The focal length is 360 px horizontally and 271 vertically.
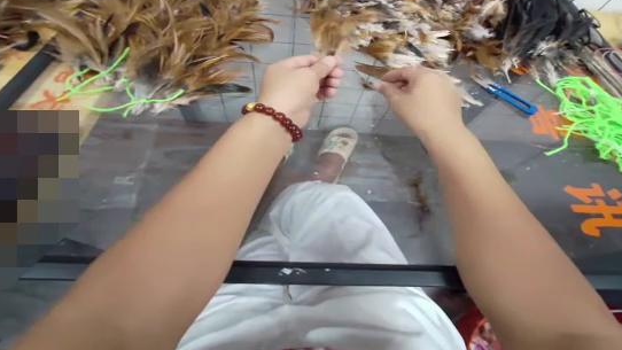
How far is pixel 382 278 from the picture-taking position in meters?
0.342

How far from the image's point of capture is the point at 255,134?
0.308 m

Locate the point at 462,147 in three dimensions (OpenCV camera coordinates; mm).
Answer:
(136, -32, 323)

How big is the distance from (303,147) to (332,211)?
0.573m

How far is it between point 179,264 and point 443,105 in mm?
272

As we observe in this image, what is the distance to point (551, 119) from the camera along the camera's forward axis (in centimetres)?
43.3

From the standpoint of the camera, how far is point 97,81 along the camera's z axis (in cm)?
39.5

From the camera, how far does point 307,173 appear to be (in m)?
1.137

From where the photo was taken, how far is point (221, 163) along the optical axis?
295 mm

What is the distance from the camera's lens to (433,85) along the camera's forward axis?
0.341 m

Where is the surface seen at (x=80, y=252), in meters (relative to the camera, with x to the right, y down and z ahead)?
(-0.177, 0.072, 0.335)

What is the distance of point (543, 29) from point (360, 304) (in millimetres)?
537

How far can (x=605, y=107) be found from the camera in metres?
0.415

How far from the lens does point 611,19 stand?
1.919ft

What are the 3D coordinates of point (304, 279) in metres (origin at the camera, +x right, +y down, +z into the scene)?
(-0.004, 0.102, 0.336)
